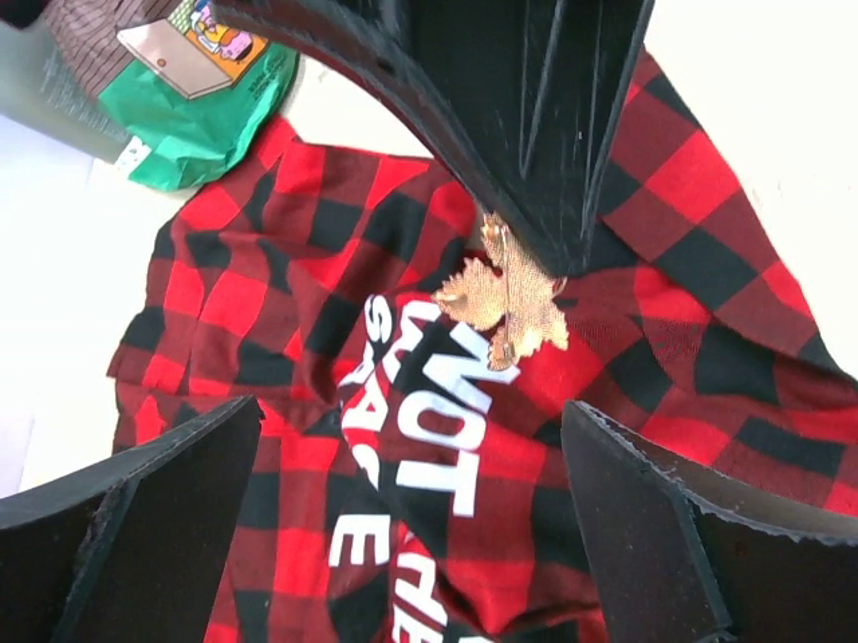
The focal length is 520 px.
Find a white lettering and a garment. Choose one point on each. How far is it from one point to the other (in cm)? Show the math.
White lettering: at (355, 525), depth ≈ 28.0 cm
Garment: at (296, 273), depth ≈ 31.9 cm
Gap across the image ≈ 14.5 cm
Depth gap = 31.9 - 28.0 = 3.9 cm
Total distance = sqrt(gap across the image^2 + depth gap^2) = sqrt(14.5^2 + 3.9^2) = 15.0 cm
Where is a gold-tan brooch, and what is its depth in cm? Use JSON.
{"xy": [475, 295], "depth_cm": 15.0}
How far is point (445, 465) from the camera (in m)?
0.23
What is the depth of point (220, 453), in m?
0.12
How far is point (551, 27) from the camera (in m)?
0.12
